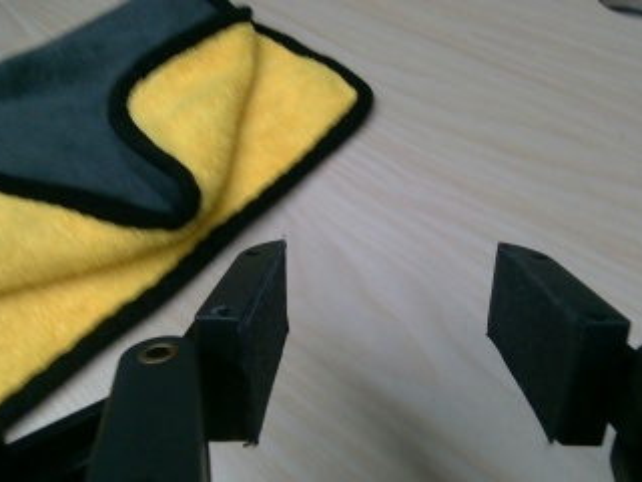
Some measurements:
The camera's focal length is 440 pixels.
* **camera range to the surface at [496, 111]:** 20.9 cm
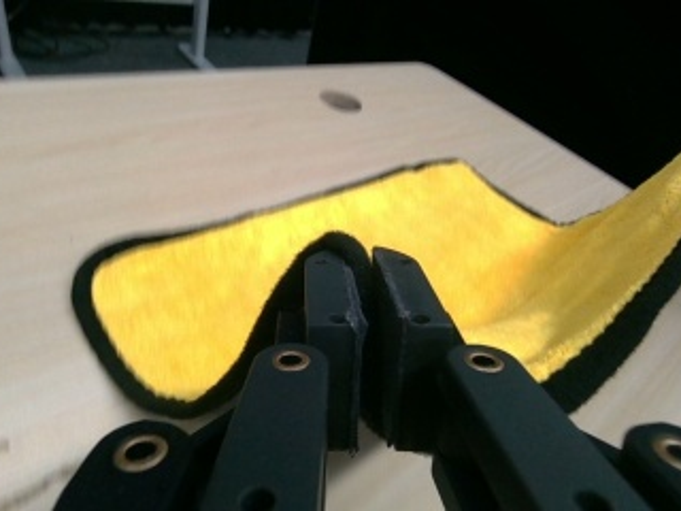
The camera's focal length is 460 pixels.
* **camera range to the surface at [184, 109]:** 41.1 cm
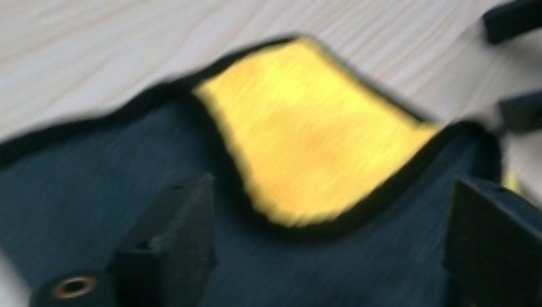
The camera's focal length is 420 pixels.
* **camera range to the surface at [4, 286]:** 14.4 cm
